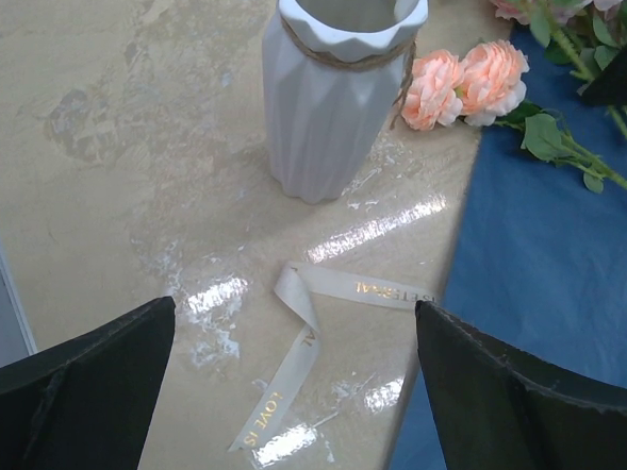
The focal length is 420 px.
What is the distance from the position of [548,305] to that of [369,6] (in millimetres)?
327

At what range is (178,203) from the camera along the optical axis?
389 mm

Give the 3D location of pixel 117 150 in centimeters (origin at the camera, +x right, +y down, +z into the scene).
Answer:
(-18.6, -8.0, 39.3)

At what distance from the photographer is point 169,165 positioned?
39.4 cm

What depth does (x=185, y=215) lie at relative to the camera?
1.270 ft

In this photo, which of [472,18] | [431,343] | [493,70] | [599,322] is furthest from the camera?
[472,18]

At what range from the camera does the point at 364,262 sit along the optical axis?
391 mm

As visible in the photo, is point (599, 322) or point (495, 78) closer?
point (495, 78)

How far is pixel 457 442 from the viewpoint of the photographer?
0.345ft

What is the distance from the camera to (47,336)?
36.2 cm

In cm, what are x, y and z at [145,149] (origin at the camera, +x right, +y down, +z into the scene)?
(-16.0, -8.2, 39.5)

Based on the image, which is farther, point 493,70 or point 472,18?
point 472,18

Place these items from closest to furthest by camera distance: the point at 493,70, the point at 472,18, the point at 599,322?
the point at 493,70
the point at 599,322
the point at 472,18

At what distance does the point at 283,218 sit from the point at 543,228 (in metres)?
0.257

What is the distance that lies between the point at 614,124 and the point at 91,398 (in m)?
0.521

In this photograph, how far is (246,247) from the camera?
386 millimetres

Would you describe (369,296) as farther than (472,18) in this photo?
No

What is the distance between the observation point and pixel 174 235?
0.383 m

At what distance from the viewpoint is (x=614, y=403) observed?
0.201 ft

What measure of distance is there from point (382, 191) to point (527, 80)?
20.1cm

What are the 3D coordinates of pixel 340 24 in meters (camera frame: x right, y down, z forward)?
(0.014, -0.114, 0.225)

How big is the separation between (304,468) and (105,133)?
35.8 centimetres

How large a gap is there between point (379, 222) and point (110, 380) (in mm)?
322
